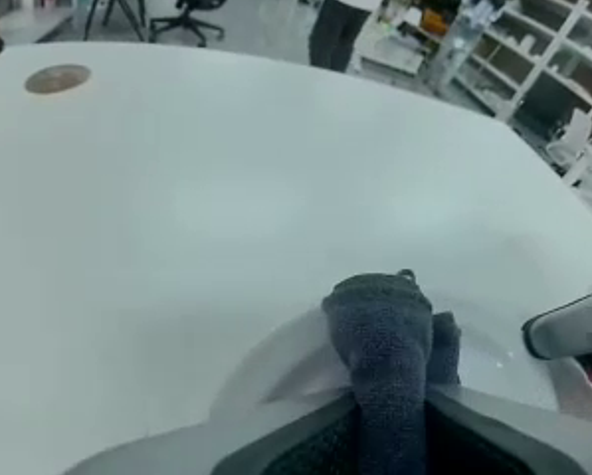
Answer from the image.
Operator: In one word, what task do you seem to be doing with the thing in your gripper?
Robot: Wiping
Operator: please estimate depth for the cloth at (385, 353)
Robot: Roughly 7.5 cm.
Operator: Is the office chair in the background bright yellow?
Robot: No, it's black.
Operator: Please estimate how far the surface at (381, 28) lies from the cloth at (385, 353).
Robot: My estimate is 450.5 cm.
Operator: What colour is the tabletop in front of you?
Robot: The tabletop is white.
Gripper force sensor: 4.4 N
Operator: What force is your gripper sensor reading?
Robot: 4.4 N
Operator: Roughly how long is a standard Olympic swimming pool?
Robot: A standard Olympic swimming pool is 50 metres long.
